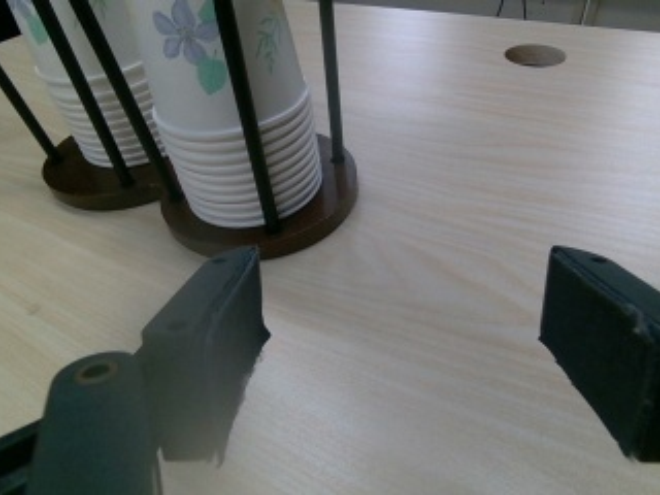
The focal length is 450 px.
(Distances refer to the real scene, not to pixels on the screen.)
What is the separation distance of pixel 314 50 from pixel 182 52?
27.2cm

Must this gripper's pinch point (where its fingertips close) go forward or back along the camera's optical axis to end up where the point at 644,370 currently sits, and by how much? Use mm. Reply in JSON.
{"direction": "back", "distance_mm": 46}

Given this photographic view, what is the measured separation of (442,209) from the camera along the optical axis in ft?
0.767

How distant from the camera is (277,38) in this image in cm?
18.0

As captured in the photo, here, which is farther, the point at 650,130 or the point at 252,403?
the point at 650,130

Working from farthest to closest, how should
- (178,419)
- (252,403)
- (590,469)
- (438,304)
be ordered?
(438,304) > (252,403) > (590,469) > (178,419)

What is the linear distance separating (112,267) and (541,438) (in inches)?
8.07

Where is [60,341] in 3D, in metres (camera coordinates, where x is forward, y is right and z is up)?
(0.200, -0.115, -0.040)

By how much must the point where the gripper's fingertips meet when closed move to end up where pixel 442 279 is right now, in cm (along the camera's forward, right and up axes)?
(8.8, 3.4, -0.8)

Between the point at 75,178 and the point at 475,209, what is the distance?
0.758 ft

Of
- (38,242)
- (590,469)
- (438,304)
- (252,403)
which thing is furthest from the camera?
(38,242)

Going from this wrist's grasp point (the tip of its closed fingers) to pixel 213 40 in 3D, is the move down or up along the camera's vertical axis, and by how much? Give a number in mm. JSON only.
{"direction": "up", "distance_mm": 82}

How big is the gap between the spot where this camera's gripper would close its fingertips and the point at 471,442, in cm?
7.5

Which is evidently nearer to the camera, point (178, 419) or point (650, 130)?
point (178, 419)

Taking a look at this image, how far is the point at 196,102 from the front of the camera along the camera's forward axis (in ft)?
0.591

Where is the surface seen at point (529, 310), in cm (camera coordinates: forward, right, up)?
(18.1, 8.3, -2.6)

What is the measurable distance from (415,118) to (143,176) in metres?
0.177

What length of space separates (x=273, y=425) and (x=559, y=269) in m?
0.114

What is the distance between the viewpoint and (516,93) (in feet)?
1.038

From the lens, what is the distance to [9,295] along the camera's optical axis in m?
0.225

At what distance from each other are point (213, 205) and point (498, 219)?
0.461 feet

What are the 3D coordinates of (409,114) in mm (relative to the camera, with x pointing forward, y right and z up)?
(311, 56, 93)

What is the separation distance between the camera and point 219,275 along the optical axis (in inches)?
3.43

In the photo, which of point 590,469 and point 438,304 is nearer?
point 590,469

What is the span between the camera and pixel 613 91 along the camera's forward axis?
0.305 metres

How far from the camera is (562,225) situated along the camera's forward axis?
0.215 metres

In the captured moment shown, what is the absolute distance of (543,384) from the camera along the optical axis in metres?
0.157
